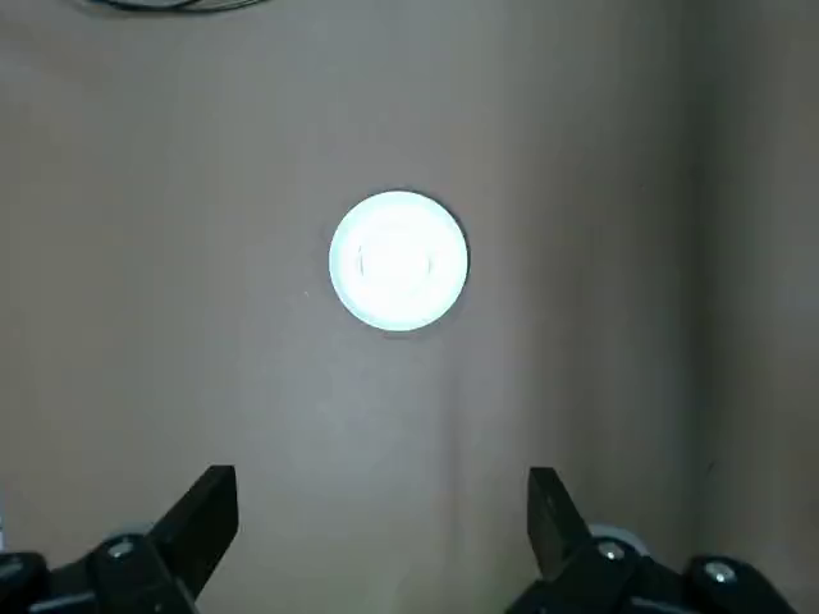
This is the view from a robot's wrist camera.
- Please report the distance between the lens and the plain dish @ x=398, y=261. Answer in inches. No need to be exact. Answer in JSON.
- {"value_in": 27}
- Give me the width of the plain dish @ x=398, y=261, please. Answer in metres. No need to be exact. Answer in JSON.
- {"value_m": 0.19}
